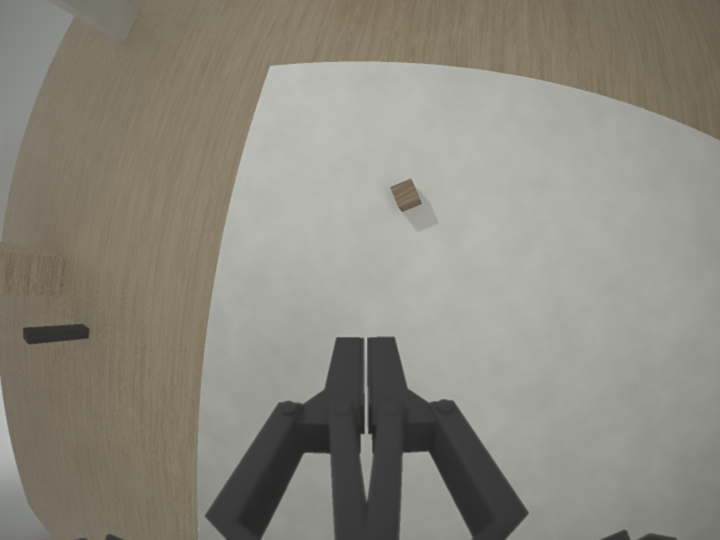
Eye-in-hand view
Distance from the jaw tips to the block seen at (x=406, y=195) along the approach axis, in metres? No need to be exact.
Around 0.23 m
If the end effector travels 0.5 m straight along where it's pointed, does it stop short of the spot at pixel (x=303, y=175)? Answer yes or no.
No
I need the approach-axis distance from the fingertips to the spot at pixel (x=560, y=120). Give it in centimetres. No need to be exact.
Around 25 cm
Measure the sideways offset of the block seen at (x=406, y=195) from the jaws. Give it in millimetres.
Right by 42 mm
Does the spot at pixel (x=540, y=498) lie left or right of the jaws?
Right
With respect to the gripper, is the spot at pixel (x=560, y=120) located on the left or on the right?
Right
